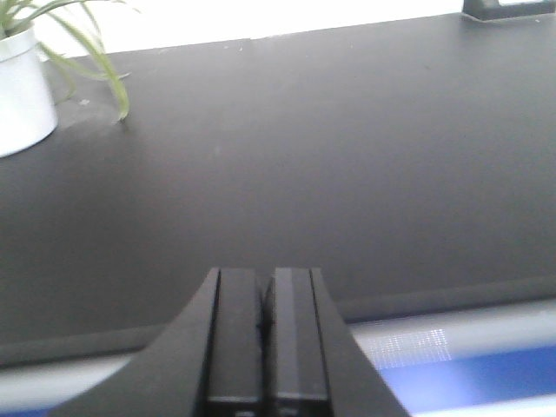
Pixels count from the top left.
the white pot at (19, 96) or the spot at pixel (122, 292) nearer to camera
the spot at pixel (122, 292)

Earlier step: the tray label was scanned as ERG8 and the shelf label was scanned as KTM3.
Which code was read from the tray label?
ERG8

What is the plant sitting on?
The potted plant is on the black surface.

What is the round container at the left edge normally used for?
Holding a plant

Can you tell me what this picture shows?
A dark gripper points toward a mostly empty black surface, with a potted green plant at the left and part of a dark object at the top right.

